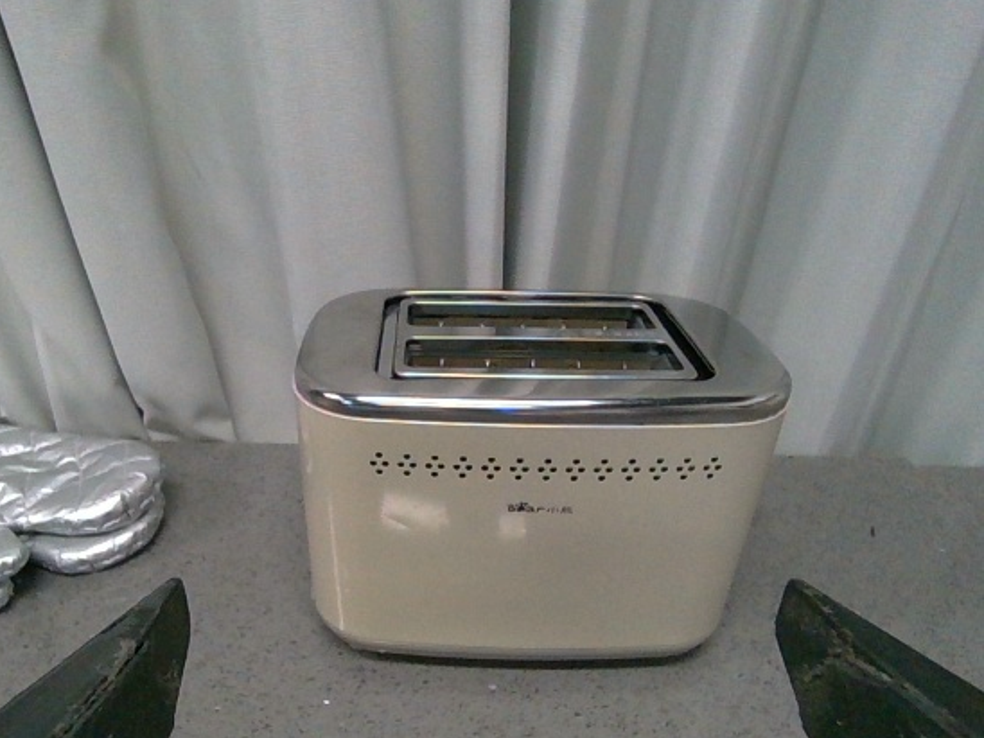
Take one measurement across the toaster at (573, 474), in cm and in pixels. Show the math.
Actual span: about 23.5 cm
Endpoints: (302, 474), (764, 474)
Apparent span = 764 - 302 = 462 px
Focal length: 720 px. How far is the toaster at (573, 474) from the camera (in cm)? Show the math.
Depth = focal length * actual span / apparent span = 720 * 23.5 / 462 = 36.6 cm
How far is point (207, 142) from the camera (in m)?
0.540
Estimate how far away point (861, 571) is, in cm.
50.6
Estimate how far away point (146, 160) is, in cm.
51.8
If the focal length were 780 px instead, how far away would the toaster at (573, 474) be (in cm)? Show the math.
Depth = focal length * actual span / apparent span = 780 * 23.5 / 462 = 39.7 cm
